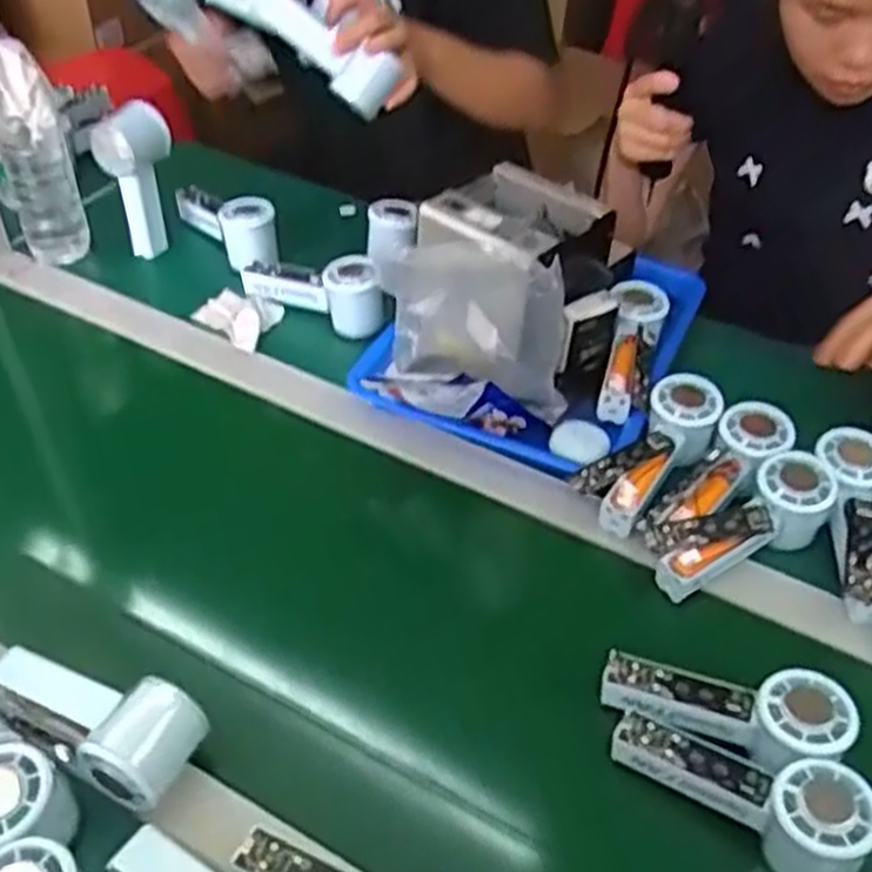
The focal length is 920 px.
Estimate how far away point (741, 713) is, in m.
0.570
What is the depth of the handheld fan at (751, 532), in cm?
70.5
